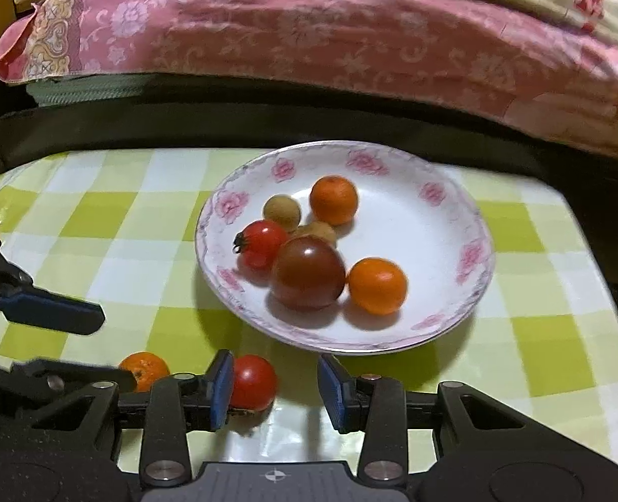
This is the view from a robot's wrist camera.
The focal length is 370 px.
From the viewpoint of this shot, is the checked counter at (114,238) under 50 cm away? (yes/no) yes
How much larger is the depth of the flowered white plate at (471,258) than that of the red cherry tomato at (254,381)? Answer in a sentence. The depth gap between the red cherry tomato at (254,381) and the farther flowered white plate at (471,258) is 5.1 cm.
What's the distance from my viewpoint to pixel (166,5)? Answer in a sentence. In this image, the depth of pixel (166,5) is roughly 26.6 cm.
How much is the distance from the checked counter at (114,238) to the red cherry tomato at (254,381)? Answer in a sentence. The checked counter at (114,238) and the red cherry tomato at (254,381) sit about 16.7 cm from each other.
how far is the flowered white plate at (471,258) from pixel (166,5) in real life
Answer in a sentence. The Euclidean distance from pixel (166,5) to the flowered white plate at (471,258) measures 32.3 cm.
So how far is pixel (301,148) from pixel (33,229)? Answer in a sentence. The distance of pixel (301,148) from pixel (33,229) is about 23.7 cm.
What's the depth of pixel (17,240) in this frame? Answer in a sentence. From where the picture was taken, pixel (17,240) is about 24.5 cm away.
